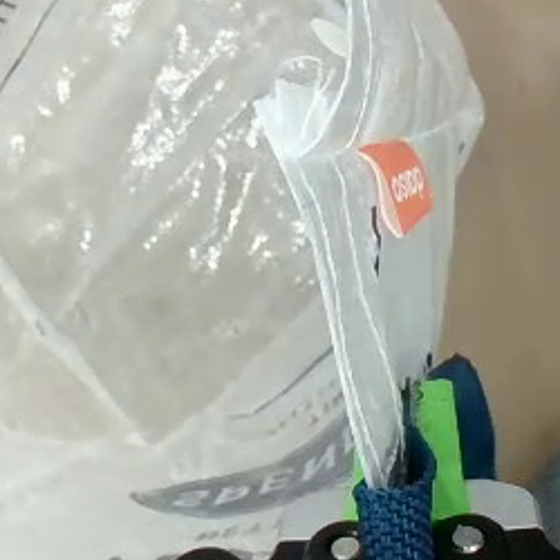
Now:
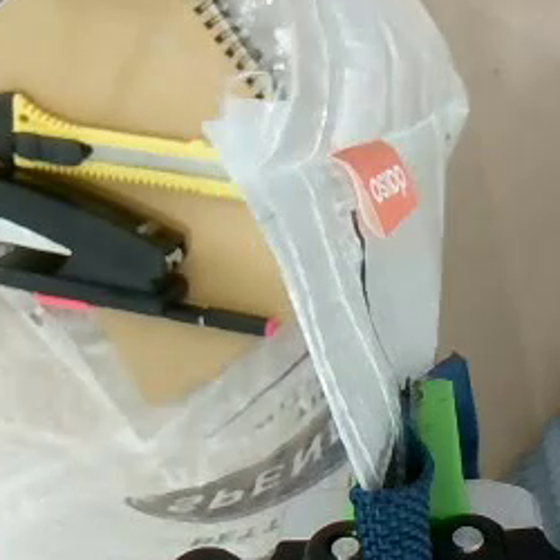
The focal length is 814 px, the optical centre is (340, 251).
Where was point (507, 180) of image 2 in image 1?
[533, 193]
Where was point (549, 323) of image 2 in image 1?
out of view
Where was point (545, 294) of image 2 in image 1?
out of view
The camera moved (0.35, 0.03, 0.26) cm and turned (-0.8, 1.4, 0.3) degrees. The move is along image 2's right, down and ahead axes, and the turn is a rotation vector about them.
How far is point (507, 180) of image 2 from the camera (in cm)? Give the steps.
Match in image 1: (533, 193)
Lens distortion: small
Without the rotation = (533, 193) rotated by (0.8, -1.4, -0.3) degrees = (512, 181)
Disparity in x = 512 − 507 = 5 px, too small to triangulate
Depth ≈ 37.4 cm
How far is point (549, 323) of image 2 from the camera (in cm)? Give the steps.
Match in image 1: out of view, so can't triangulate
Depth ≈ 37.9 cm
